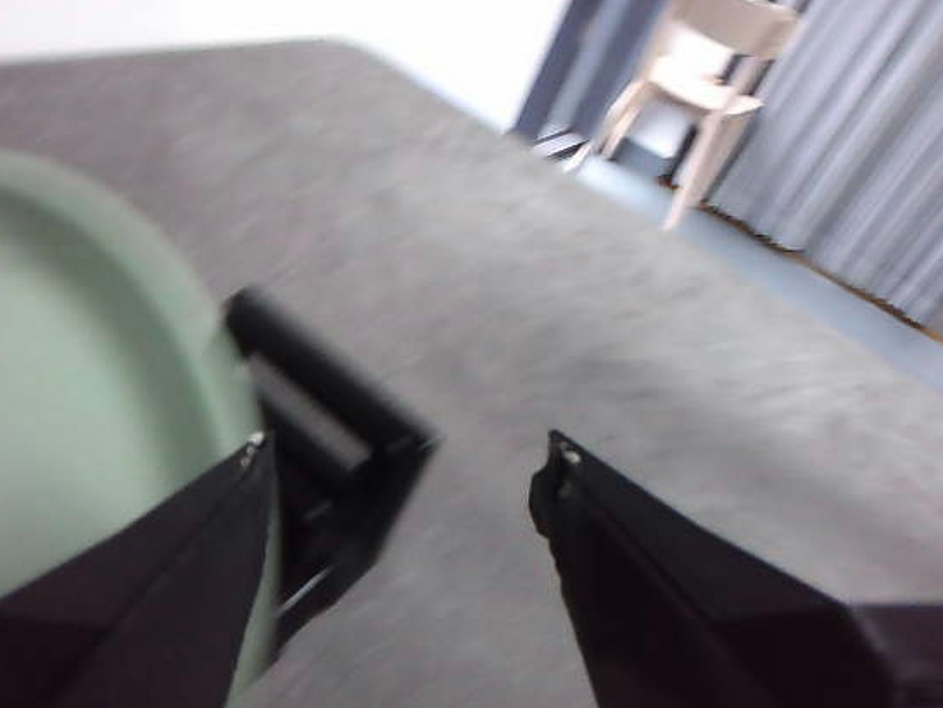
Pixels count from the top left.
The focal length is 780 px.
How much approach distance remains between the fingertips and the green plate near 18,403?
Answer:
10.2 centimeters
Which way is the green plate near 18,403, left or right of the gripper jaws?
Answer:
left
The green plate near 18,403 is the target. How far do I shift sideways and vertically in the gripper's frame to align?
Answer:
left: 12.0 centimeters, then down: 4.3 centimeters
